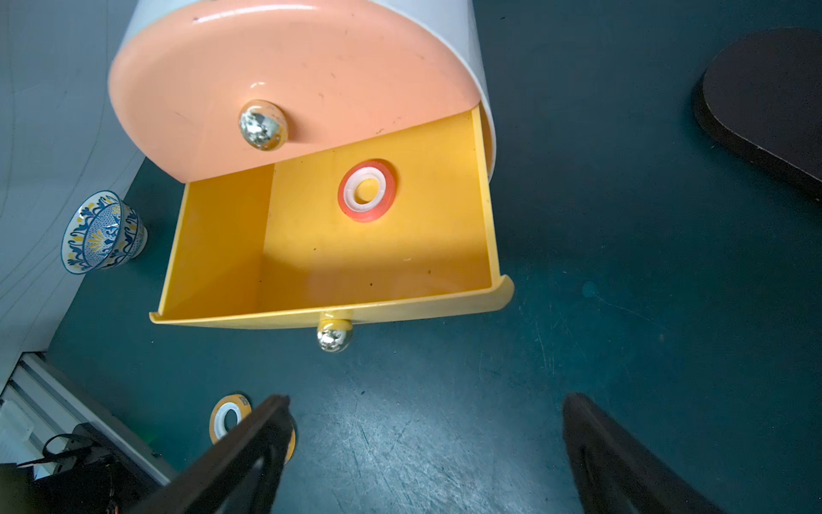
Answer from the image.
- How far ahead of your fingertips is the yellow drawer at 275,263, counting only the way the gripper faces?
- 17.2 centimetres
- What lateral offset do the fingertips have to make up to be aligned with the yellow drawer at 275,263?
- left by 13.6 centimetres
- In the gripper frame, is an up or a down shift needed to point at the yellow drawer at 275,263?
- down
